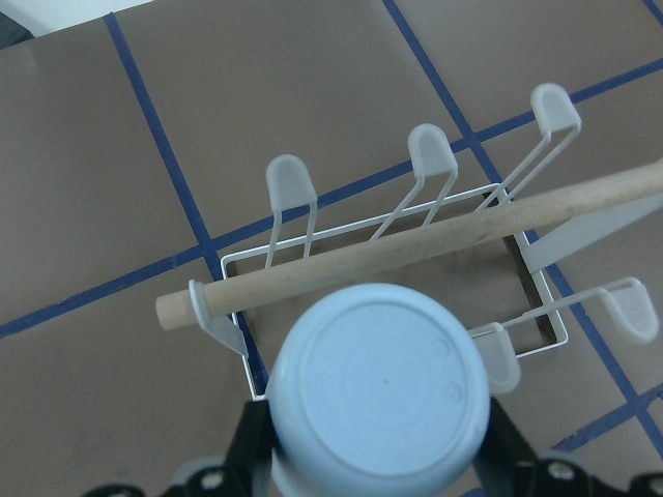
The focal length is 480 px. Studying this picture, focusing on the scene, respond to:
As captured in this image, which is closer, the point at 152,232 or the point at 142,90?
the point at 152,232

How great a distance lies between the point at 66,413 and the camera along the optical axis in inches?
12.85

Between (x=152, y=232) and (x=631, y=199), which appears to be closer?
(x=631, y=199)

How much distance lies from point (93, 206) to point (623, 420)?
1.402 feet

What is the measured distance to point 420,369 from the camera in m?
0.13

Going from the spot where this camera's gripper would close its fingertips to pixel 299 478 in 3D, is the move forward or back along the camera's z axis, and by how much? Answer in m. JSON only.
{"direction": "back", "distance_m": 0.028}

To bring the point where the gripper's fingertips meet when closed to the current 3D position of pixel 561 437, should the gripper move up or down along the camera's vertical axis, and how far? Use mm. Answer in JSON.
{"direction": "down", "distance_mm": 77}

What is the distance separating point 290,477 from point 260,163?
0.29 metres

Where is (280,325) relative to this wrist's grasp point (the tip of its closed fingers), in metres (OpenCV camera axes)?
(-0.053, -0.001, 0.192)

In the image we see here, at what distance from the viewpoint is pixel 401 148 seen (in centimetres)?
40.1

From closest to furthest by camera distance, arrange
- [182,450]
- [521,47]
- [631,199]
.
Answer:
[631,199]
[182,450]
[521,47]

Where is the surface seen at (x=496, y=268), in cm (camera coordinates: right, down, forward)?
(12.4, 1.8, 37.4)

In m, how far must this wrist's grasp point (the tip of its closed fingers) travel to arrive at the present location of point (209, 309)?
0.07

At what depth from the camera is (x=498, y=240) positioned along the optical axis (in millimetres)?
381

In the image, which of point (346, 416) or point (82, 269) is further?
point (82, 269)

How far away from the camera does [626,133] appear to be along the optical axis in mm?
419

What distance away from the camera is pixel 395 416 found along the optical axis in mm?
127

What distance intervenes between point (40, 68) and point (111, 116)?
0.258 feet

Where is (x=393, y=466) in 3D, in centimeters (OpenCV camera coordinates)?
(1.4, 5.7, 12.2)

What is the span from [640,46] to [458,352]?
0.46 m

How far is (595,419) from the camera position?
0.34 meters

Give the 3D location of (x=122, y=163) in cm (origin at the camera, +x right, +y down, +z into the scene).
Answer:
(-17.2, -6.6, 38.3)

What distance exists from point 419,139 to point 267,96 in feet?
0.74

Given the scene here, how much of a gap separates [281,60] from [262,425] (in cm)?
35.5

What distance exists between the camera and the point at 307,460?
0.13 meters

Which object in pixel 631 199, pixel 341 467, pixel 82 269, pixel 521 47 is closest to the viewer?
pixel 341 467

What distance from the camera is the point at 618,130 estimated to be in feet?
1.38
